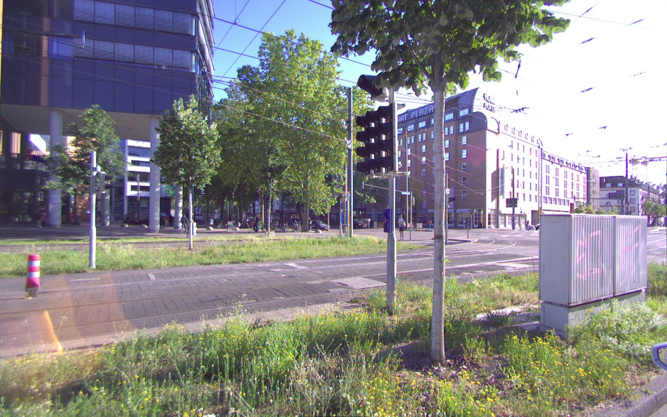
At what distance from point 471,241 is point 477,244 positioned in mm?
2671

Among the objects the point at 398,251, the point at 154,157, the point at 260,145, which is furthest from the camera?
the point at 260,145

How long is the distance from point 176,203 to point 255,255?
99.5 feet

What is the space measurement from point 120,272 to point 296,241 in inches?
390

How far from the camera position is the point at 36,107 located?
2850 cm

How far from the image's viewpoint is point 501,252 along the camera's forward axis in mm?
15934

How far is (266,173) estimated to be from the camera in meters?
27.5

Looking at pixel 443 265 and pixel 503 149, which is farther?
pixel 503 149

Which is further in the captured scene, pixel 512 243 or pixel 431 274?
pixel 512 243

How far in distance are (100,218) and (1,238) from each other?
57.8 feet

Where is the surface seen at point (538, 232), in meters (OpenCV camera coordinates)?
(2.61, 0.27, 4.41)

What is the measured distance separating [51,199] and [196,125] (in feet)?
72.9

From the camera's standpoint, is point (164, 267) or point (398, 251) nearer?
point (164, 267)

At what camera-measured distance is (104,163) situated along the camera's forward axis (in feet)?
72.8

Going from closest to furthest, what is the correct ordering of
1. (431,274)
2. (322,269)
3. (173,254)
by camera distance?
(431,274) < (322,269) < (173,254)

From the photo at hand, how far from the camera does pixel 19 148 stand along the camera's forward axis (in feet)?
117

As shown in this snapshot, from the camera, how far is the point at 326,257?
13.5 metres

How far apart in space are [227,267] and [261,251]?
3843 millimetres

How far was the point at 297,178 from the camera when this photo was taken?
122 feet

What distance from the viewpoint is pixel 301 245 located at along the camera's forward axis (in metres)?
17.0

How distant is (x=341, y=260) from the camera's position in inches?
493

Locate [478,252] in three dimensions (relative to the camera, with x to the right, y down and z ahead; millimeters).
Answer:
(6566, 1852, 15765)

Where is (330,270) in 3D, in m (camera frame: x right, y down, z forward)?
(-0.15, 1.70, 10.14)
